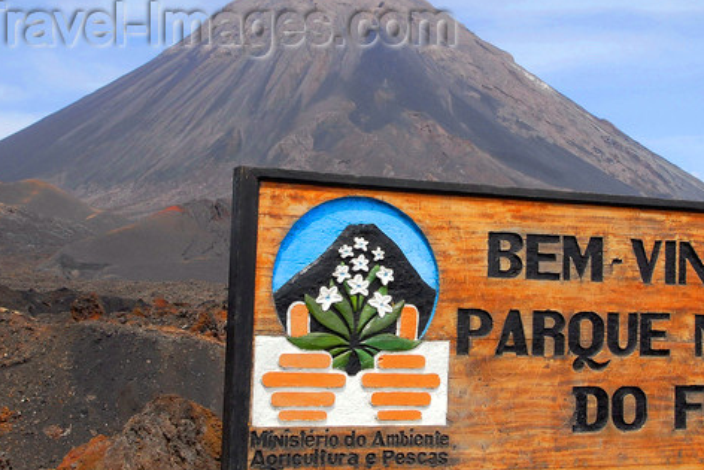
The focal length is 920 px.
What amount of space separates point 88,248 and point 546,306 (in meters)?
46.7

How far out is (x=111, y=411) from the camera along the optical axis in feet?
46.2

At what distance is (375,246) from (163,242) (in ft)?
156

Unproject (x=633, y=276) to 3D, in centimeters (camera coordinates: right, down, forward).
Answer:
(111, 17, 360)

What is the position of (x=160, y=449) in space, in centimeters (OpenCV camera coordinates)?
(-206, 232, 1014)

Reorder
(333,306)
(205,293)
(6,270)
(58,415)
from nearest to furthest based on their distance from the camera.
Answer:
1. (333,306)
2. (58,415)
3. (205,293)
4. (6,270)

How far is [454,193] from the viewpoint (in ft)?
11.2

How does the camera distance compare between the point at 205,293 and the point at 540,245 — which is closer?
the point at 540,245

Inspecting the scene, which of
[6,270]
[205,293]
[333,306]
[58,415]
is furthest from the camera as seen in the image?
[6,270]

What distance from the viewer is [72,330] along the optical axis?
1590 cm

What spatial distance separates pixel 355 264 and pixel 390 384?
17.4 inches

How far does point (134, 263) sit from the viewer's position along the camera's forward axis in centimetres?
4664

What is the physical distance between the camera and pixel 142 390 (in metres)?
14.5

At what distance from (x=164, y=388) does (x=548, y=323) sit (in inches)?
466

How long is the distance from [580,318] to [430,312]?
631mm

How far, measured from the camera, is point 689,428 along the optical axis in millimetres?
3599

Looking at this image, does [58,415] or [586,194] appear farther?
[58,415]

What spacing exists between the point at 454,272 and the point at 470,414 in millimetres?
521

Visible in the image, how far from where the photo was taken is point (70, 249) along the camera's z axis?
157ft

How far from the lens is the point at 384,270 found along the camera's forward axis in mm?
3310

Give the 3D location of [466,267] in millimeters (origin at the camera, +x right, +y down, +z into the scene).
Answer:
(424, 122, 3417)

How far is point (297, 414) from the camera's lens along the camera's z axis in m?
3.21
